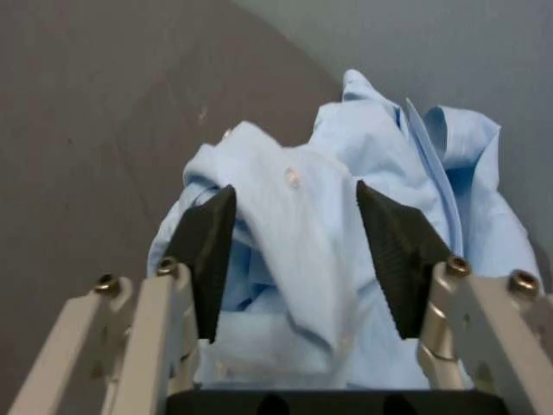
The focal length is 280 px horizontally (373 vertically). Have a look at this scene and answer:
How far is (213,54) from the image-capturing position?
1.601ft

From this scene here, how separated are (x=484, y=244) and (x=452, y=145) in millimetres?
115

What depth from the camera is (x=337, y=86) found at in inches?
23.14

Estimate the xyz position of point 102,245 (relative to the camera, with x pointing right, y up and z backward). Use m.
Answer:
(-0.174, -0.029, -0.282)

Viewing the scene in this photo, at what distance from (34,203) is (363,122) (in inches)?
15.24

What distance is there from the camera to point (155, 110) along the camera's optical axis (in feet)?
1.25

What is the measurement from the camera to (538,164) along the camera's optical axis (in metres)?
0.51

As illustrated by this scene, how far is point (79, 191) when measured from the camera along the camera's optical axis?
299 millimetres

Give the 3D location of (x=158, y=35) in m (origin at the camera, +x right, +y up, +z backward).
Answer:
(-0.190, 0.214, -0.459)

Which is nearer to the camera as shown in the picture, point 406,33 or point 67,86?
point 67,86

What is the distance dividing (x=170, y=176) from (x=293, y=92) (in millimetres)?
269

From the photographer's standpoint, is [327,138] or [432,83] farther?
[432,83]

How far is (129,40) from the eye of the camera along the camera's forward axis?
43.0 cm

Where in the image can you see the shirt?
[298, 217]

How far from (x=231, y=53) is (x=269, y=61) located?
0.245 feet

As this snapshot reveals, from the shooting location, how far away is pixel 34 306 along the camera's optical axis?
24.3 centimetres

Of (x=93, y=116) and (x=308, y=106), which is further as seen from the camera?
(x=308, y=106)

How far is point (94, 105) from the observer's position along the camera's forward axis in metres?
0.35
